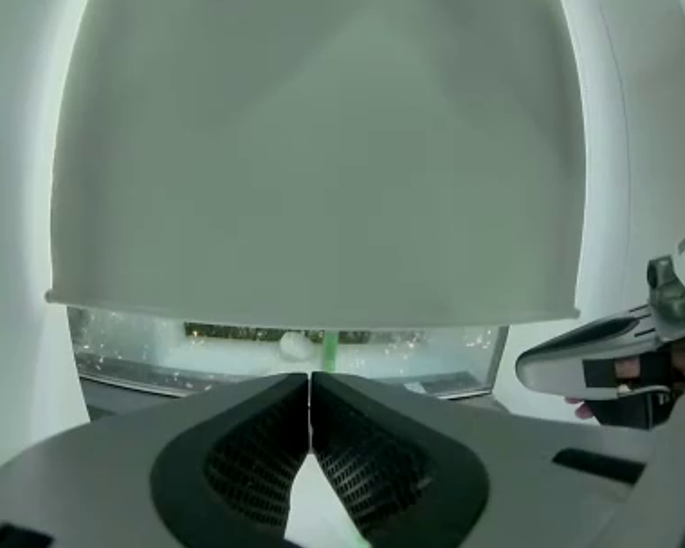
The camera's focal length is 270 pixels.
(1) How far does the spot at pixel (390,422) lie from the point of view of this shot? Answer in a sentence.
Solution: The spot at pixel (390,422) sits about 7.5 cm away.
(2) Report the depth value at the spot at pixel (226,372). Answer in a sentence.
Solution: I'd say 57.3 cm.
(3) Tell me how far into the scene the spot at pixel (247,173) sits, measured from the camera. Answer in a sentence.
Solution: The spot at pixel (247,173) sits about 28.1 cm away.
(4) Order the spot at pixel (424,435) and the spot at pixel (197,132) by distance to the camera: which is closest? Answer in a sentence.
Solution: The spot at pixel (424,435) is nearer.
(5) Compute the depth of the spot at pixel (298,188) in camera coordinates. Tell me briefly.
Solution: Roughly 29.4 cm.
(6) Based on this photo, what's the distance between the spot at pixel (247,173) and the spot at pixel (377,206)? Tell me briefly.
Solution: About 15.6 cm, straight-line.
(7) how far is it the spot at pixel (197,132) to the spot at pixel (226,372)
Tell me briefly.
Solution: Looks like 50.9 cm.
